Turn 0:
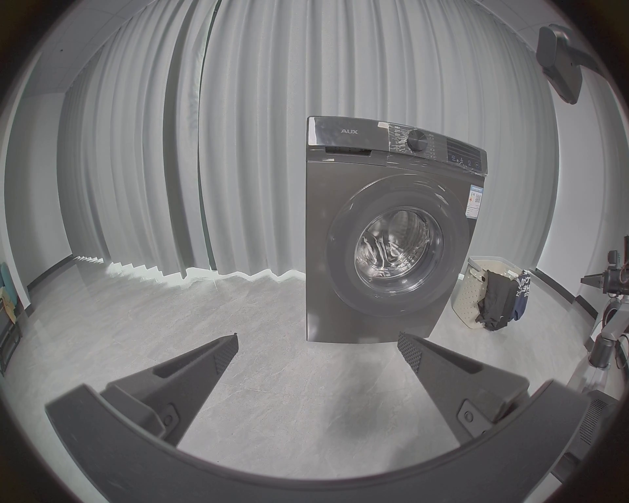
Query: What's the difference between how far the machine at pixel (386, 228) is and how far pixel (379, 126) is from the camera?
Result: About 11.7 centimeters.
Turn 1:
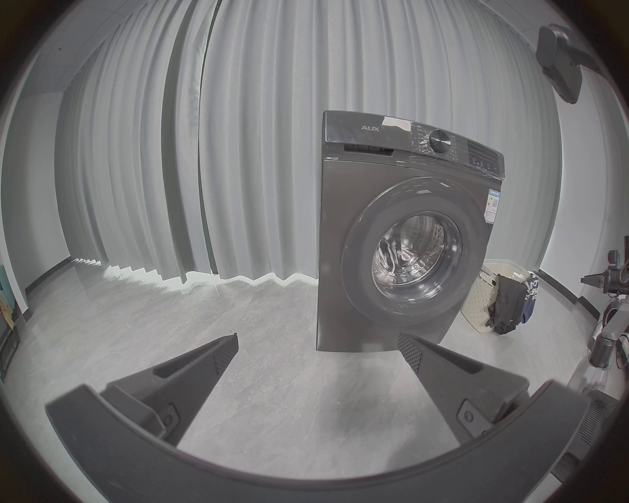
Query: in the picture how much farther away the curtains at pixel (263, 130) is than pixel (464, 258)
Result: About 37.2 centimeters.
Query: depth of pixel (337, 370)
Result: About 58.4 centimeters.
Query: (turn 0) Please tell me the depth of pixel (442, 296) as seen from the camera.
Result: About 56.6 centimeters.
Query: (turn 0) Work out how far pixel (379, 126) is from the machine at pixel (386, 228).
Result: About 28.6 centimeters.
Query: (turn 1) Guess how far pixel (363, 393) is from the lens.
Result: About 48.9 centimeters.
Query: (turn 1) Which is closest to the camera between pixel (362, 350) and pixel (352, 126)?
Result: Pixel (352, 126).
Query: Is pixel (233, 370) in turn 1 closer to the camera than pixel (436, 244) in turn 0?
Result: No.
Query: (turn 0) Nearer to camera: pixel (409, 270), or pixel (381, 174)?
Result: Pixel (381, 174).
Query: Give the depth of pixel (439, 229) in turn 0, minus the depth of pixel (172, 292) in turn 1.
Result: -50.3 centimeters.
